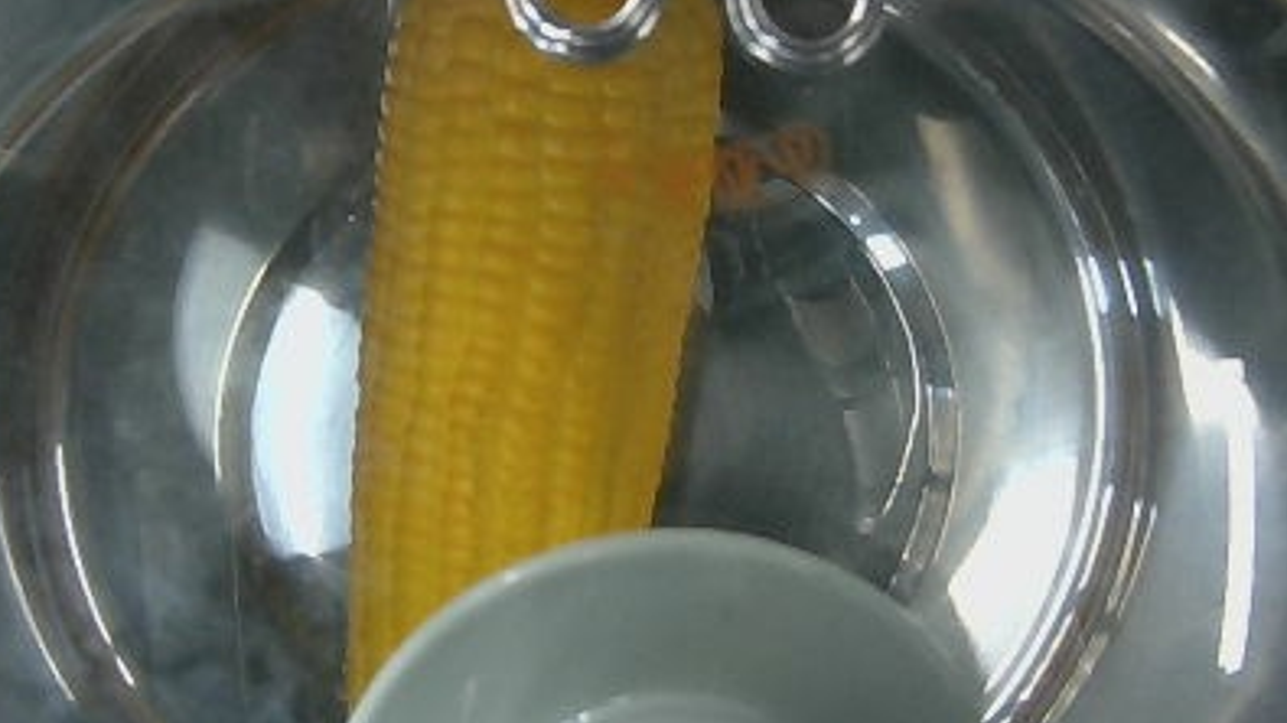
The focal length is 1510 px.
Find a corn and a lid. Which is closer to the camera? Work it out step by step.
Corn: at (542, 184), depth: about 21.1 cm
Lid: at (1151, 314), depth: about 24.5 cm
Comparison: 21.1 < 24.5
Answer: corn
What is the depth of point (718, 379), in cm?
28.0
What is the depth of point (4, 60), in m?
0.168
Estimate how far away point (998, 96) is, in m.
0.243
